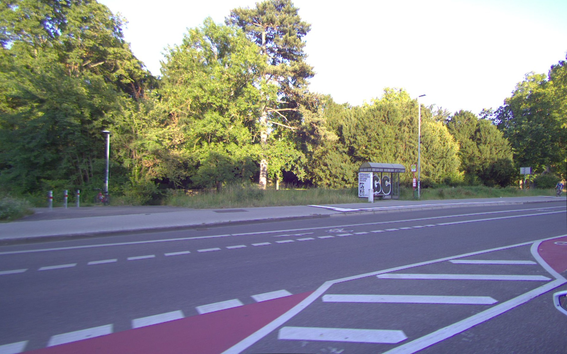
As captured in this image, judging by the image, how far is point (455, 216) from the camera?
40.6 feet

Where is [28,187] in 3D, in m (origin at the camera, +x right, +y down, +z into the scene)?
(-18.12, 0.57, 20.49)

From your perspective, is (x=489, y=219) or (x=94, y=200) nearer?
(x=489, y=219)

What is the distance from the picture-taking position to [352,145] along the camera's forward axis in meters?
54.5

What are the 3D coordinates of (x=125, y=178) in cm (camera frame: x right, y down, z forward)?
(-1168, -5, 2122)

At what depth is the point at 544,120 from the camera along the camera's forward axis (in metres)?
71.2

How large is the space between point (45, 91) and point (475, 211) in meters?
26.1

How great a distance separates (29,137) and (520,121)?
79606 millimetres

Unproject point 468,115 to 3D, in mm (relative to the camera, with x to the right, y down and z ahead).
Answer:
(37063, -12353, 58873)

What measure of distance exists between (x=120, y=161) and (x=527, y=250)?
25.1 meters

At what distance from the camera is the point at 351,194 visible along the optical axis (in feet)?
71.8

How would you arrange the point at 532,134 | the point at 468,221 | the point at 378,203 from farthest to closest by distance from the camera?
the point at 532,134 → the point at 378,203 → the point at 468,221

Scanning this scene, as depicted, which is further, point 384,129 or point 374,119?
point 374,119

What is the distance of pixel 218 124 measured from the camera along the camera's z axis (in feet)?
79.8

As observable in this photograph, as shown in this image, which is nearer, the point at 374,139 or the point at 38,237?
the point at 38,237

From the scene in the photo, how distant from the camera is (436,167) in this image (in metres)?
49.4

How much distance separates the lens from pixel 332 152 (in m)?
55.4

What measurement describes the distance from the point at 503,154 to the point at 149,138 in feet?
199

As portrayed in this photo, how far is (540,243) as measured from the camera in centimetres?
693

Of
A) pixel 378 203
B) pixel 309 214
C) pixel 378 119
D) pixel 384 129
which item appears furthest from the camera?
pixel 378 119

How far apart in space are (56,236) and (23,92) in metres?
15.2

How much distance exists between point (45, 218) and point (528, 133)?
269 ft

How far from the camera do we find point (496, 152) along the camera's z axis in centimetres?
5357
